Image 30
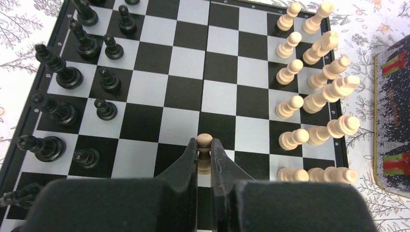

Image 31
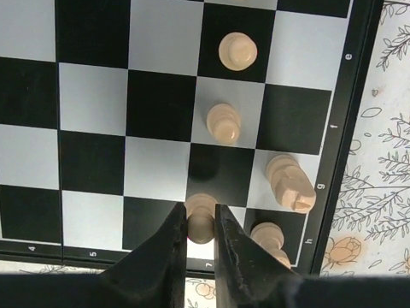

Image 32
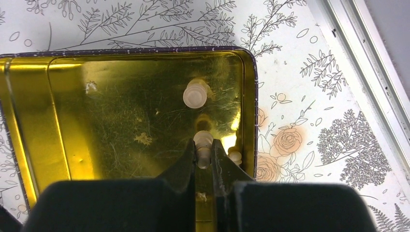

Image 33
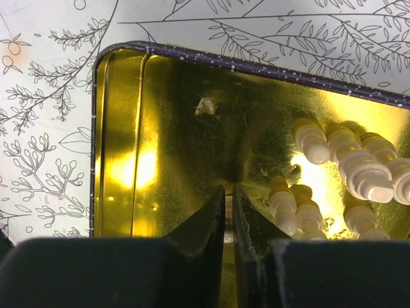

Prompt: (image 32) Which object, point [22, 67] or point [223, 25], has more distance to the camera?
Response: Point [223, 25] is deeper.

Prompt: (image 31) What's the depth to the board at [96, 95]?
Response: 6.8 inches.

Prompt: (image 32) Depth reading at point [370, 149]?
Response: Looks like 8.0 inches.

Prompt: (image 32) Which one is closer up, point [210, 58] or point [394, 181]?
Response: point [210, 58]

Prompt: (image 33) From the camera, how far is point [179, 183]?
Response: Looks like 6.7 inches.

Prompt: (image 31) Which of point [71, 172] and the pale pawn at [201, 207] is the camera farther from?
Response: Point [71, 172] is the farther one.

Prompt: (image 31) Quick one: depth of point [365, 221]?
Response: Estimated at 8.3 inches.

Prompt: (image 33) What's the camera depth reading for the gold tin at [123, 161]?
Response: About 5.7 inches from the camera.

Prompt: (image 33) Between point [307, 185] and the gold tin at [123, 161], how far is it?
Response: They're about 4.0 inches apart.

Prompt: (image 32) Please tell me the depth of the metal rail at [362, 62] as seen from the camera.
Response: 7.9 inches or so.

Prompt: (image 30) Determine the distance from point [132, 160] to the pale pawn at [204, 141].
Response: Somewhere around 2.7 inches.

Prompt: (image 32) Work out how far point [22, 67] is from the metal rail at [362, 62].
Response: Roughly 11.1 inches in a straight line.

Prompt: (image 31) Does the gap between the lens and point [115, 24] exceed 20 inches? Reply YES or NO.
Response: NO

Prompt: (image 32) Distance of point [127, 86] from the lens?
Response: I'd estimate 7.1 inches.

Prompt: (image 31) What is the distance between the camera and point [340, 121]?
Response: Roughly 7.0 inches from the viewpoint.

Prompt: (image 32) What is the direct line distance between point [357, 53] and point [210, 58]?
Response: Straight line: 5.7 inches.

